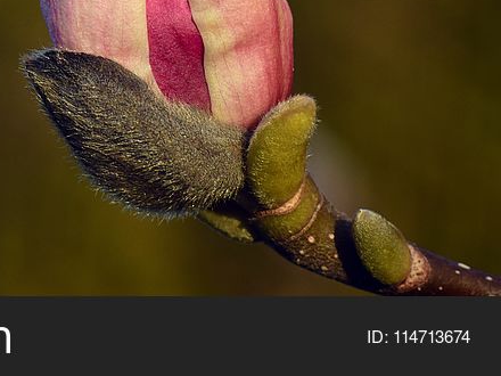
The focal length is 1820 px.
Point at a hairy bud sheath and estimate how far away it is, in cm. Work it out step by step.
Pixel: (136, 136)
Endpoints: (22, 60), (233, 195)
Span in pixels = sqrt((233 - 22)^2 + (195 - 60)^2) = 250 px
True span ≈ 2.8 cm
Depth = focal length * true span / span in pixels = 1820 * 2.8 / 250 = 20.4 cm
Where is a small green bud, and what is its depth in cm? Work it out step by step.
Pixel: (280, 152)
Endpoints: (263, 206), (298, 96)
Span in pixels = sqrt((298 - 263)^2 + (206 - 96)^2) = 115 px
True span ≈ 1.3 cm
Depth = focal length * true span / span in pixels = 1820 * 1.3 / 115 = 20.6 cm
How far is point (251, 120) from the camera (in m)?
0.21
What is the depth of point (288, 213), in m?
0.21
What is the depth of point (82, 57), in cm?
20.3
